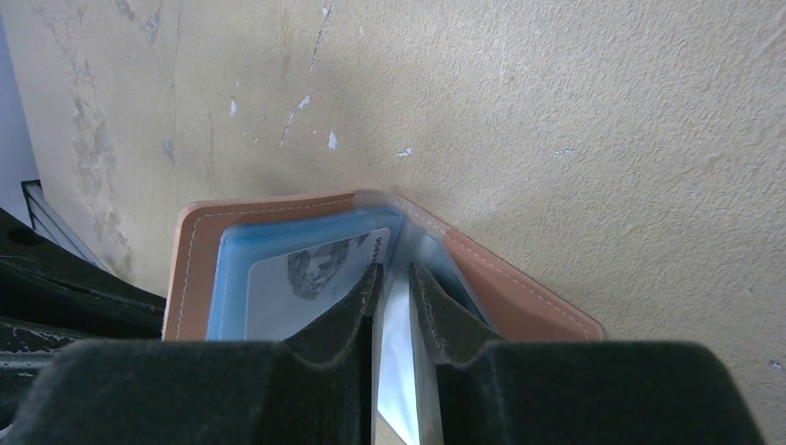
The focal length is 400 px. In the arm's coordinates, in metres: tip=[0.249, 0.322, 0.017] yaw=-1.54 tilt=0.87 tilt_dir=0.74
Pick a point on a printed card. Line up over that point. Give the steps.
Printed card: pixel (306, 278)
Where the gripper would land: (402, 267)
Offset right in the image ≈ -0.007 m
Offset up in the image ≈ 0.006 m, after correcting for the viewing angle (in raw pixels, the point is below the landing spot)
Image right, in the arm's axes = (cos(yaw), sin(yaw)) = (cos(-1.54), sin(-1.54)) = (0.031, -1.000)
Image up, in the arm's axes = (-sin(yaw), cos(yaw)) = (1.000, 0.031)
Move = offset right · image right + offset up · image up = -0.007 · (0.031, -1.000) + 0.006 · (1.000, 0.031) = (0.006, 0.007) m
Target = tip + move = (0.249, 0.322) + (0.006, 0.007) = (0.255, 0.329) m
Distance to move = √(0.006² + 0.007²) = 0.009 m
Lined up to begin with (within 0.02 m)? 0.009 < 0.02, so yes
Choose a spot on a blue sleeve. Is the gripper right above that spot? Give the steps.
Blue sleeve: pixel (232, 278)
Where the gripper would land: (402, 267)
Offset right in the image ≈ -0.010 m
Offset up in the image ≈ 0.013 m, after correcting for the viewing angle (in raw pixels, the point is below the landing spot)
Image right, in the arm's axes = (cos(yaw), sin(yaw)) = (cos(-1.54), sin(-1.54)) = (0.031, -1.000)
Image up, in the arm's axes = (-sin(yaw), cos(yaw)) = (1.000, 0.031)
Move = offset right · image right + offset up · image up = -0.010 · (0.031, -1.000) + 0.013 · (1.000, 0.031) = (0.013, 0.010) m
Target = tip + move = (0.249, 0.322) + (0.013, 0.010) = (0.262, 0.332) m
Distance to move = √(0.013² + 0.010²) = 0.016 m
Lined up (within 0.02 m)? 0.016 < 0.02, so yes
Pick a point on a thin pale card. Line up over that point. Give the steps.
Thin pale card: pixel (399, 371)
Where the gripper would land: (402, 267)
Offset right in the image ≈ 0.000 m
Offset up in the image ≈ -0.046 m
Image right, in the arm's axes = (cos(yaw), sin(yaw)) = (cos(-1.54), sin(-1.54)) = (0.031, -1.000)
Image up, in the arm's axes = (-sin(yaw), cos(yaw)) = (1.000, 0.031)
Move = offset right · image right + offset up · image up = 0.000 · (0.031, -1.000) + (-0.046) · (1.000, 0.031) = (-0.046, -0.001) m
Target = tip + move = (0.249, 0.322) + (-0.046, -0.001) = (0.203, 0.321) m
Distance to move = √((-0.046)² + (-0.001)²) = 0.046 m
Lined up to begin with (within 0.02 m)? 0.046 ≥ 0.02, so no
